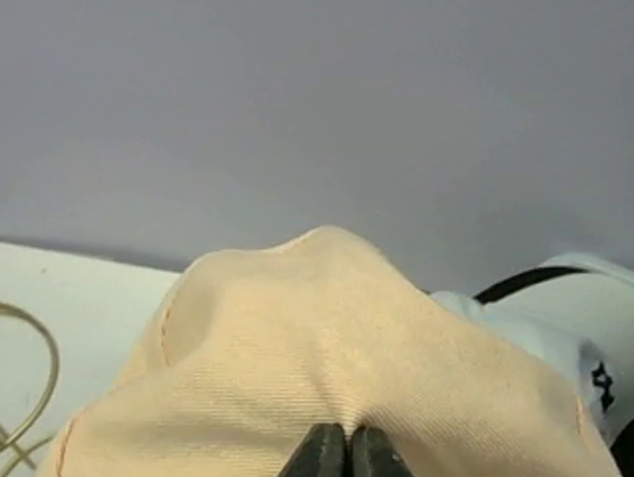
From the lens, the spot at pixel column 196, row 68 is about 66 cm away.
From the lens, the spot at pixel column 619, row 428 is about 57 cm away.
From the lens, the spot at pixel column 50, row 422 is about 75 cm away.
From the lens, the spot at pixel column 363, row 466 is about 11 cm away.
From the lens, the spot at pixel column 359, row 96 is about 63 cm away.
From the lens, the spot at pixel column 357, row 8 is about 57 cm away.
